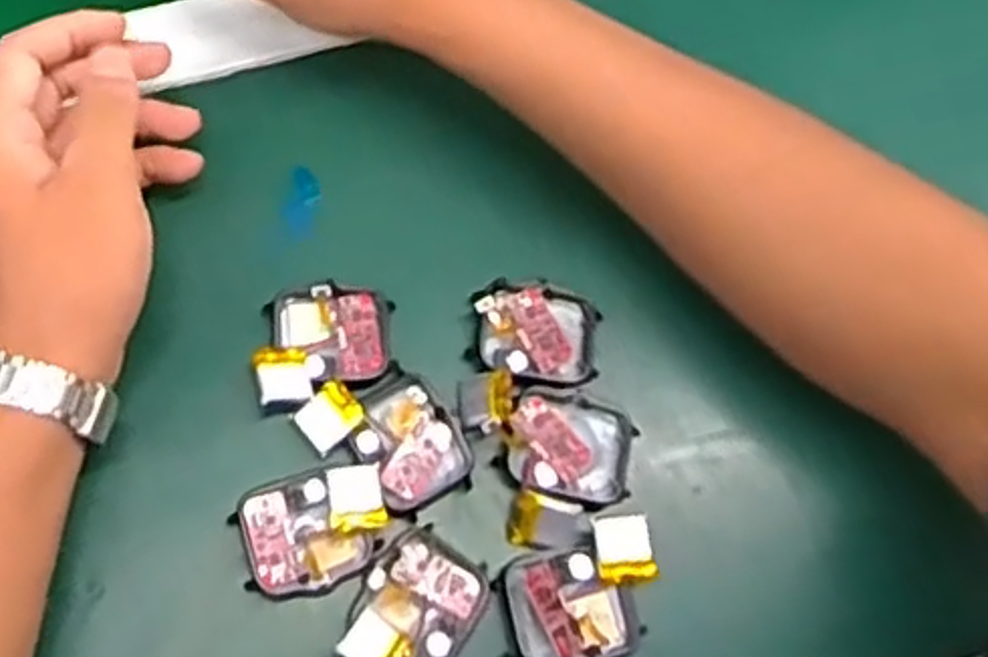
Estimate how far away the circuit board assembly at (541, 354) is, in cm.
42.7
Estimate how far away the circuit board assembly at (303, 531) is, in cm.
39.5
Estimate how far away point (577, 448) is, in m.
0.41
